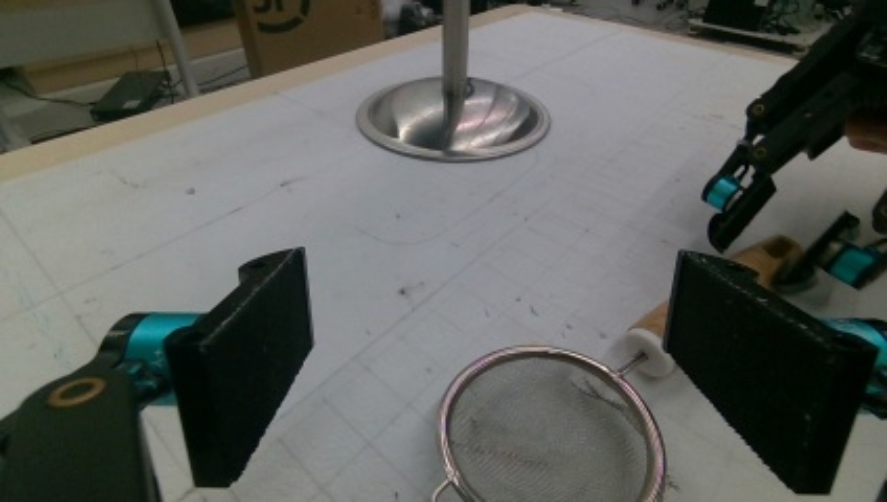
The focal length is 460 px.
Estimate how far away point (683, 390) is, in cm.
17.6
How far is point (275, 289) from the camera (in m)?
0.085
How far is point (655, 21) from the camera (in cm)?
311.3
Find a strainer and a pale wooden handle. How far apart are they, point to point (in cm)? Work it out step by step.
Strainer: at (549, 438), depth ≈ 16.0 cm
Pale wooden handle: at (777, 252), depth ≈ 21.6 cm
Offset across the image ≈ 13.9 cm
Depth offset = 21.6 − 16.0 = 5.6 cm
Total distance = √(offset across the image² + depth offset²) = √(13.9² + 5.6²) = 15.0 cm
